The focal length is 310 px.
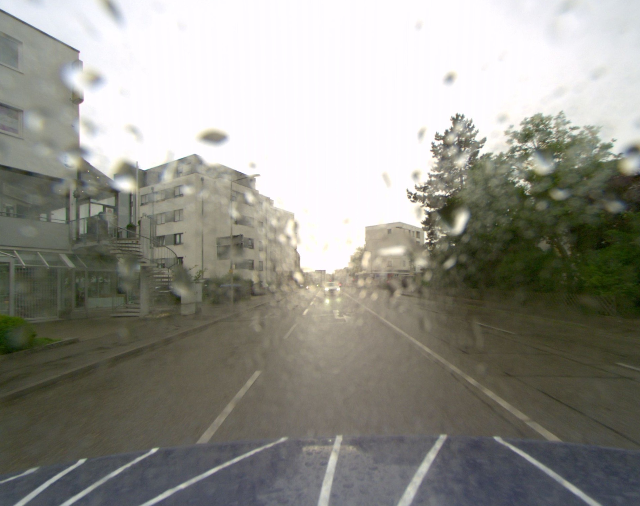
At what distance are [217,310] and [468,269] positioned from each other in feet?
64.2

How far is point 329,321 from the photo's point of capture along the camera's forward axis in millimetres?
12092

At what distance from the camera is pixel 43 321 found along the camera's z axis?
14.6 meters

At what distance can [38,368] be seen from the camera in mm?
6309

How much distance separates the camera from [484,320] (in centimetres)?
1177

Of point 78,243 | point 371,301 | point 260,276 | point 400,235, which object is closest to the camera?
point 78,243

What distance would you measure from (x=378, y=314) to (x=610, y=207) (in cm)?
1456

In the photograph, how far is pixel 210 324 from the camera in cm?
1214

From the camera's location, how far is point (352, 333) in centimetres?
908

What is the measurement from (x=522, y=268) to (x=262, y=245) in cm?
3487

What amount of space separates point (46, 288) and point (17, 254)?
1734 millimetres

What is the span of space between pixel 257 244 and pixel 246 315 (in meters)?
27.7

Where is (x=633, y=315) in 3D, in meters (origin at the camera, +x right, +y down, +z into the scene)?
(11.93, 2.33, 10.71)

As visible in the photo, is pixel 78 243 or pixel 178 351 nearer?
pixel 178 351

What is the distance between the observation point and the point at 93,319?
49.1 ft

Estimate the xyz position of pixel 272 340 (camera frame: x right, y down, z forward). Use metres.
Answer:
(-1.34, 2.55, 8.85)

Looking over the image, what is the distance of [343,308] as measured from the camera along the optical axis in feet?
55.9

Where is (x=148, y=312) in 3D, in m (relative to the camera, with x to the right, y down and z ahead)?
(-7.43, 2.63, 13.80)

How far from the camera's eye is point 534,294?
49.6 feet

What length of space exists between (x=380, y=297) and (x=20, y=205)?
79.6ft

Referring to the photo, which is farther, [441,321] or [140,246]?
[140,246]

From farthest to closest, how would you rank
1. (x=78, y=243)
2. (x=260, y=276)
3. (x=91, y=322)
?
(x=260, y=276) → (x=78, y=243) → (x=91, y=322)

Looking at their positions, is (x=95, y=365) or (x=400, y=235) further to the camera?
(x=400, y=235)
